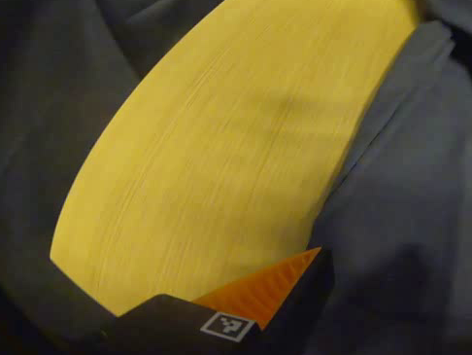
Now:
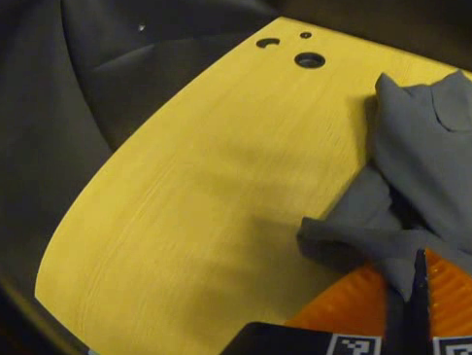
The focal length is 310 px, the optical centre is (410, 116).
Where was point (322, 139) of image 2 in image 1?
[379, 16]
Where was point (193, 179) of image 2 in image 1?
[251, 63]
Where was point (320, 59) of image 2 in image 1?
out of view
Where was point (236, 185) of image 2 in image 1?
[298, 59]
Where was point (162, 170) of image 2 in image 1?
[216, 64]
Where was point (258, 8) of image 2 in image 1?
out of view
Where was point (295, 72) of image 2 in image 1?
out of view
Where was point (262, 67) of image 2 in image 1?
out of view
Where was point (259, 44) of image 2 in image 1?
out of view
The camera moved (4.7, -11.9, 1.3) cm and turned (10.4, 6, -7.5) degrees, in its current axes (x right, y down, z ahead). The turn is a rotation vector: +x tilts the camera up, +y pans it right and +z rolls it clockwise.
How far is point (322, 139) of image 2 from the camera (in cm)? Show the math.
In image 1: (379, 16)
Lens distortion: too large to triangulate
Depth by eye ≈ 39.6 cm
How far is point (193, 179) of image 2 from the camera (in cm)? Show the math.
In image 1: (251, 63)
Lens distortion: too large to triangulate
Depth by eye ≈ 28.9 cm
